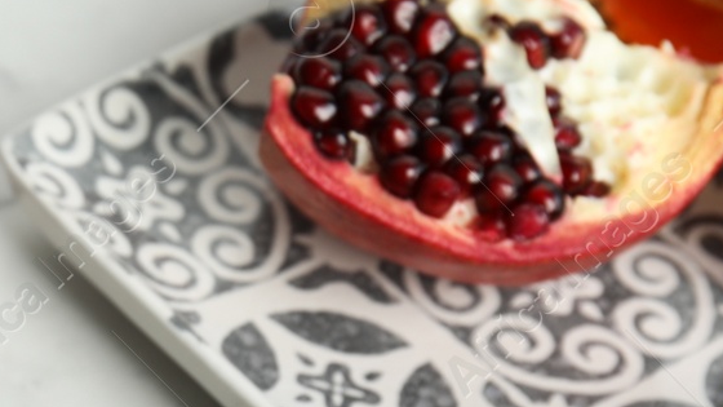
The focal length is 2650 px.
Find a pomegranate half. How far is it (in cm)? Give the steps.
Pixel: (486, 122)
Opposite edges: (270, 84), (721, 159)
Apparent size = √((721 - 270)² + (159 - 84)²) = 457 px
Actual size ≈ 8.3 cm
Depth = focal length · actual size / apparent size = 2650 · 8.3 / 457 = 48.1 cm
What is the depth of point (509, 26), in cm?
49.3
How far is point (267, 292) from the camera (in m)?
0.489
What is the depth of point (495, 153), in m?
0.478
